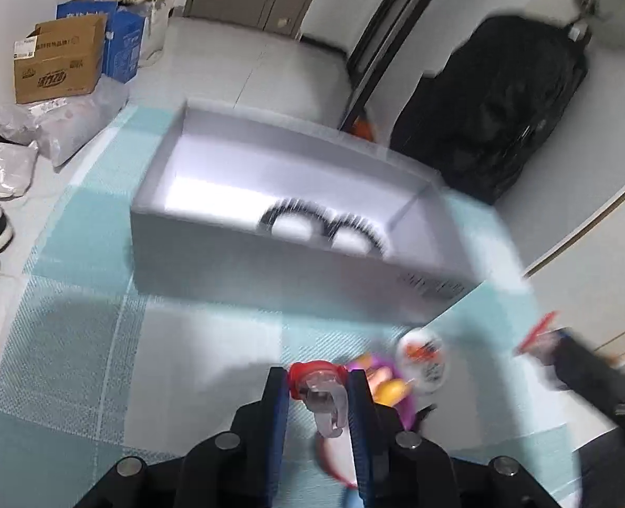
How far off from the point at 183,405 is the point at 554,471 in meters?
0.30

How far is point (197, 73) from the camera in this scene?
1208 millimetres

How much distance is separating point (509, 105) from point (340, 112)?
1.11 metres

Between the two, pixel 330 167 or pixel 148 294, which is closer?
pixel 148 294

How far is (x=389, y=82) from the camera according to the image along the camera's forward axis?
1163 mm

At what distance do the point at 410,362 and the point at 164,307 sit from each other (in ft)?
0.48

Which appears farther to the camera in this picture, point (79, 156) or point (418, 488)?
point (79, 156)

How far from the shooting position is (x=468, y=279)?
0.541 ft

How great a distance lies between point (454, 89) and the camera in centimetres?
48.0

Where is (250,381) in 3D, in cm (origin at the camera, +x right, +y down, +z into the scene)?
(-3.1, 6.2, 14.8)

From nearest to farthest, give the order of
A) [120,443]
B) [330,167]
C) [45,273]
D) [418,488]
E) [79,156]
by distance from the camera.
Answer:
[418,488] → [120,443] → [45,273] → [330,167] → [79,156]

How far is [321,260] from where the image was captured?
0.14m

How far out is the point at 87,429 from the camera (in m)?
0.10

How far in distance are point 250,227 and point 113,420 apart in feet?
0.34

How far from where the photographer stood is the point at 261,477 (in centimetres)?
6.1

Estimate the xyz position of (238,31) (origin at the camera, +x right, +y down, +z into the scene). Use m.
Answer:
(-0.495, -1.553, 1.798)

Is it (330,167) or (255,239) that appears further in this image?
(330,167)

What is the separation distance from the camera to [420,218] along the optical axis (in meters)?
0.23

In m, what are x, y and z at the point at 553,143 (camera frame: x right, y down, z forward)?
(0.409, -0.210, 0.421)

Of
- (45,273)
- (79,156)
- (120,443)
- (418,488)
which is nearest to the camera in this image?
(418,488)

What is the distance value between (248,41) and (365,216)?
2008 millimetres

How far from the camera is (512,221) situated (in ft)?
1.64

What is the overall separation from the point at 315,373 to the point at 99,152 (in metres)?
0.22
